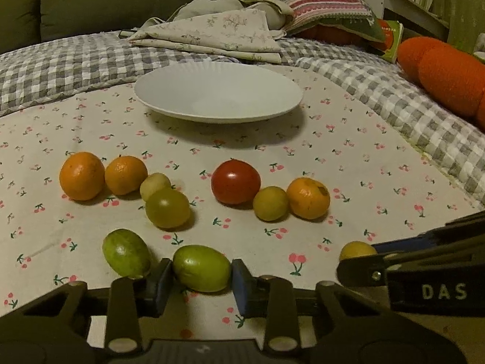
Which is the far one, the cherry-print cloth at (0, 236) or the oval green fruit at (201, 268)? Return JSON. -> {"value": "cherry-print cloth"}
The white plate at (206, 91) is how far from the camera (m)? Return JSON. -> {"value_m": 0.375}
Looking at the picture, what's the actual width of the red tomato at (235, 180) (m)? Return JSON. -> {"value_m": 0.038}
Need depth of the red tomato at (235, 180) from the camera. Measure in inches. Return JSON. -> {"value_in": 7.9}
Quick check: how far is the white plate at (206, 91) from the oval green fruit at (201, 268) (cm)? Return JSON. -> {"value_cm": 30.4}
